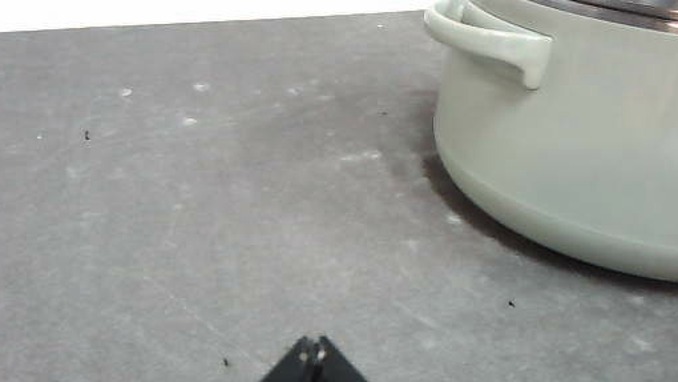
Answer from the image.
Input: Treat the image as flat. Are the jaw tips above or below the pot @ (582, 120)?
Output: below
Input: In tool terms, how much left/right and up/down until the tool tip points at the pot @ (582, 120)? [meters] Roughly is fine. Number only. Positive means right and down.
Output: 0.12, -0.02
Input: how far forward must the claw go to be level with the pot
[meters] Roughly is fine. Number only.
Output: 0.16
